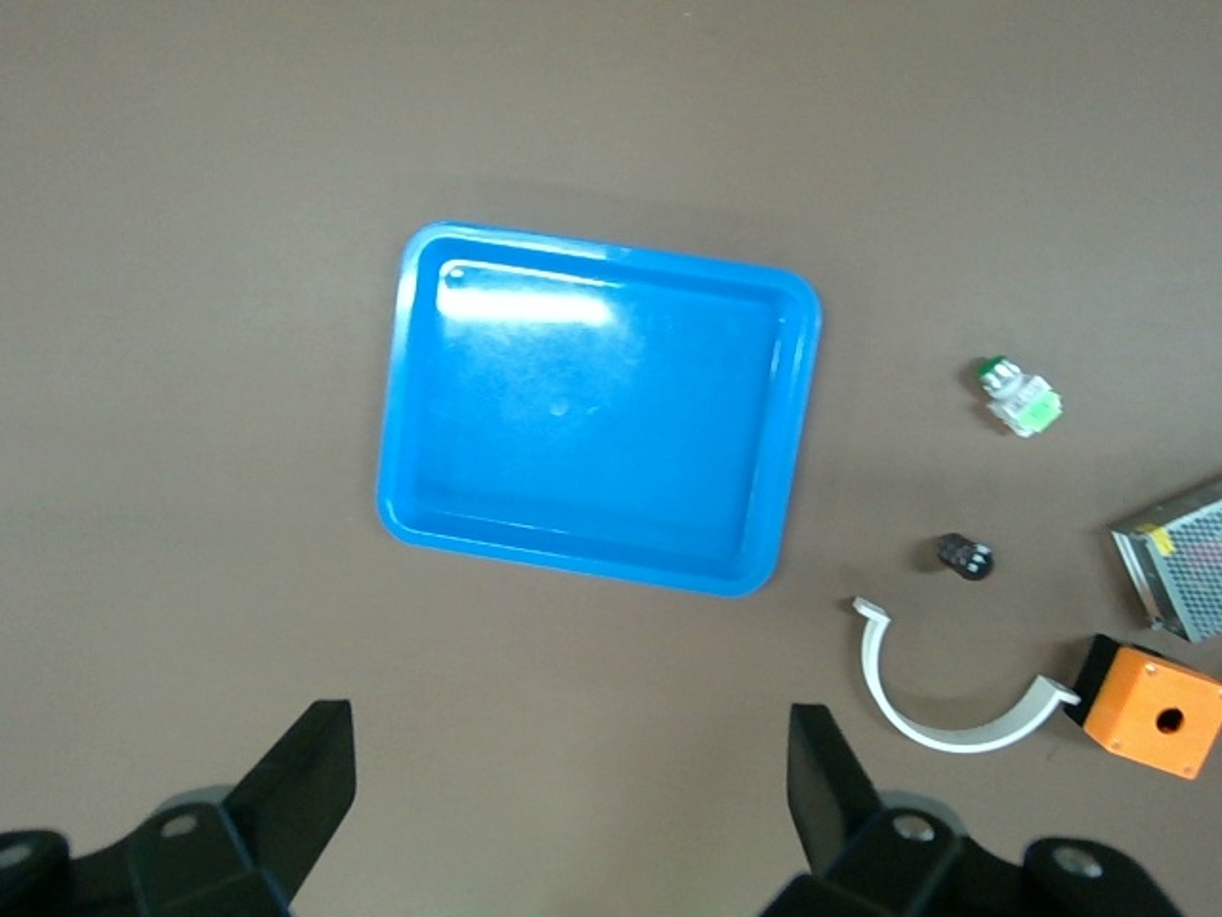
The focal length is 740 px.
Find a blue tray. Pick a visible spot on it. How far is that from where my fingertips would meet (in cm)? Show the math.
Where the fingertips would meet: pixel (570, 746), depth ≈ 16.4 cm
Blue tray: pixel (592, 419), depth ≈ 62.0 cm
Forward = object depth - fingertip depth = 62.0 - 16.4 = 45.6 cm
Right of the fingertips ≈ -1.0 cm
Down from the fingertips ≈ -10.2 cm
Total distance = √(forward² + right² + down²) = √(45.6² + (-1.0)² + (-10.2)²) = 46.7 cm
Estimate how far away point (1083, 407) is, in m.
0.60
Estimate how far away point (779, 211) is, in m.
0.59
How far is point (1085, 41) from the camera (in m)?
0.56
